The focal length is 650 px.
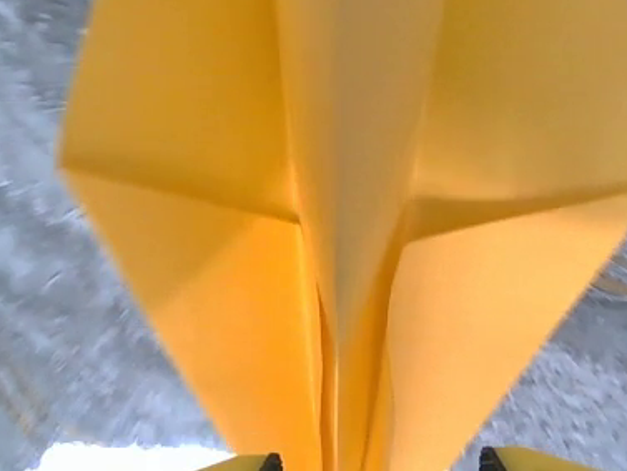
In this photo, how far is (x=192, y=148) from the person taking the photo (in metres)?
0.114

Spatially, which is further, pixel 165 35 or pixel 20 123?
pixel 20 123

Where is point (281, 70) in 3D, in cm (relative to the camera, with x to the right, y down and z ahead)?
(-0.6, -3.0, 11.8)

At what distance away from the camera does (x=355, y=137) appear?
0.353 ft

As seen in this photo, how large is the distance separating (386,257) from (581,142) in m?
0.044

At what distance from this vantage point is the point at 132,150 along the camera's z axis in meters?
0.108

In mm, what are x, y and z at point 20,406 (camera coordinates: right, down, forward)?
(-69, 40, 159)

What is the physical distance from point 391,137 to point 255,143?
0.082 feet

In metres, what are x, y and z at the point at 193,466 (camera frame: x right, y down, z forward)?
(-0.029, 0.056, 0.160)

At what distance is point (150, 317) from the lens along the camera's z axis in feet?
0.385

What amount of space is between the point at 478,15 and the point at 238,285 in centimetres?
6.7

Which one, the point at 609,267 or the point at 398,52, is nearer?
the point at 398,52

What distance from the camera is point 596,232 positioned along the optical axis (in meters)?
0.125

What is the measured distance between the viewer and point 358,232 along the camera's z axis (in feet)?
0.381

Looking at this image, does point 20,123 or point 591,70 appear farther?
point 20,123

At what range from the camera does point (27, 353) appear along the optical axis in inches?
6.13

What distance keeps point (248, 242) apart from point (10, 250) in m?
0.060

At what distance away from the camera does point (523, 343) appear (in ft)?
0.437

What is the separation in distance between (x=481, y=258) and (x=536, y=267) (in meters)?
0.011

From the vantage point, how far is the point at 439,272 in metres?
0.129
